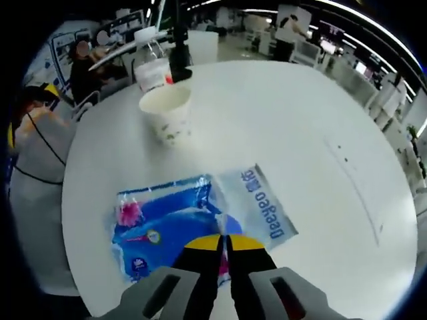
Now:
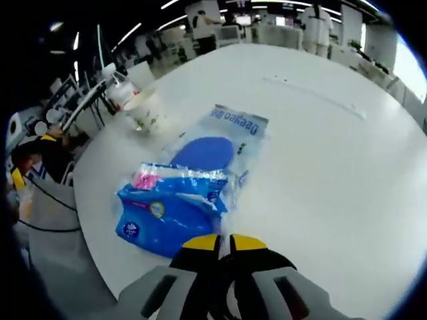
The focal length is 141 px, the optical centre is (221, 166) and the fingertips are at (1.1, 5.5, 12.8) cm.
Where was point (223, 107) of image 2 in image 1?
[262, 176]
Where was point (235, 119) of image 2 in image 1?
[266, 207]
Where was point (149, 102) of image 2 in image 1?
[172, 114]
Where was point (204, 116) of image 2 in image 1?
[234, 171]
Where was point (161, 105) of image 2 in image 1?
[188, 119]
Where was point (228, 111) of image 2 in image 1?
[264, 189]
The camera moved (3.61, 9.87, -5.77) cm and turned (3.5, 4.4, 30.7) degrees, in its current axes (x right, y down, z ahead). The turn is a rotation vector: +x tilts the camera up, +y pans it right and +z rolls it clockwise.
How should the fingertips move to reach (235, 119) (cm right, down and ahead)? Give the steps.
Same point in image 1: (266, 207)
Lens distortion: small
Corrected for the turn = (266, 207) rotated by (-3.5, -4.4, -30.7) degrees = (272, 189)
Parallax in y = 189 − 119 = 70 px
Pixels from centre = 189 − 166 = 23 px
Depth = (focal length × move down − pixels from centre × move ahead) / parallax = (141 × 9.87 − 23 × (-5.77)) / 70 = (1391.67 − (-132.71)) / 70 = 1524.38 / 70 = 21.8 cm
Right of the camera ≈ 2.2 cm
Down from the camera ≈ -7.7 cm
From the fingertips = (right, down, depth) − fingertips = (2.2, -7.7, 21.8) − (1.1, 5.5, 12.8) = (1.1, -13.2, 9.0) cm
If I closed now, would that point be between the fingertips? no
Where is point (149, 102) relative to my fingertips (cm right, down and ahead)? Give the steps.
Same point in image 1: (172, 114)
Lens distortion: too large to triangulate
Estimated depth ≈ 20.0 cm
Right of the camera ≈ -12.2 cm
Down from the camera ≈ -11.0 cm
From the fingertips = (right, down, depth) − fingertips = (-12.2, -11.0, 20.0) − (1.1, 5.5, 12.8) = (-13.3, -16.5, 7.2) cm
If I closed now, would that point be between the fingertips? no
